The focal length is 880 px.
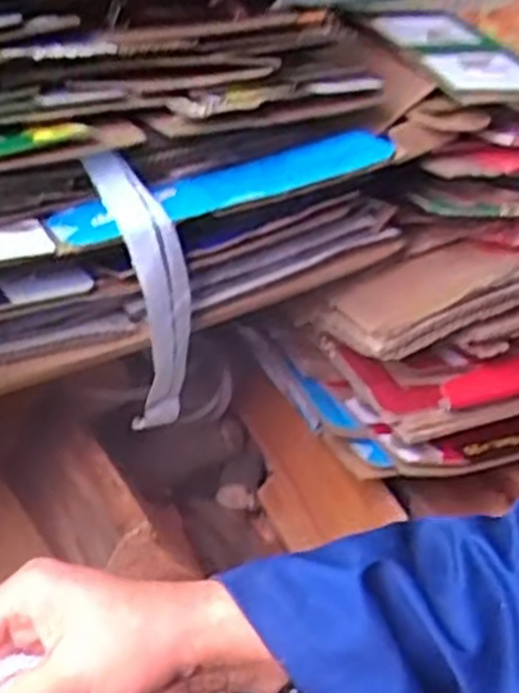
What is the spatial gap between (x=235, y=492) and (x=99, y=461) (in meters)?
0.247

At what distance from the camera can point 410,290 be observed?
2.386 feet

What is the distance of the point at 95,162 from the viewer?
0.601 m

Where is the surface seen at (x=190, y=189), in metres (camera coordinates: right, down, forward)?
(-0.050, -0.112, 0.628)

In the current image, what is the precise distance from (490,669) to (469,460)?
40.5 cm

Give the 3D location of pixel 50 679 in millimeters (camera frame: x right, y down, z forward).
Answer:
(-84, 134, 346)

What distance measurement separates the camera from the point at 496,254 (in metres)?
0.744

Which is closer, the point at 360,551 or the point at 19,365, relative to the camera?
the point at 360,551

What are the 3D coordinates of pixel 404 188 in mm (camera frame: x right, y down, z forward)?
(118, -130, 737)

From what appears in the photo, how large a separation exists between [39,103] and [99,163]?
56 mm

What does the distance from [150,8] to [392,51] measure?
0.211 meters

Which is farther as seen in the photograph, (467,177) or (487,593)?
(467,177)

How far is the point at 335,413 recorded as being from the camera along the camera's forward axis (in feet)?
2.588

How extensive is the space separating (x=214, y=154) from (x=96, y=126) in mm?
96

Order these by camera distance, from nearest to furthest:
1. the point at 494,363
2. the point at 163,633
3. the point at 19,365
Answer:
the point at 163,633 < the point at 19,365 < the point at 494,363

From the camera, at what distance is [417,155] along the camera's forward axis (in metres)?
0.718

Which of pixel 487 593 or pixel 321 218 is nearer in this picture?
pixel 487 593

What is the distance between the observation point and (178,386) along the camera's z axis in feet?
2.160

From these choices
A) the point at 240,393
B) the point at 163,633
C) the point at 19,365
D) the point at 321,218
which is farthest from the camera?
the point at 240,393

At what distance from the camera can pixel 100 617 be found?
1.167 feet

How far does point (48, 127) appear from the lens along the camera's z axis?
1.896 ft

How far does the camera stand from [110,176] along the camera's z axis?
1.971 ft

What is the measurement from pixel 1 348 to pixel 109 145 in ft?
0.515
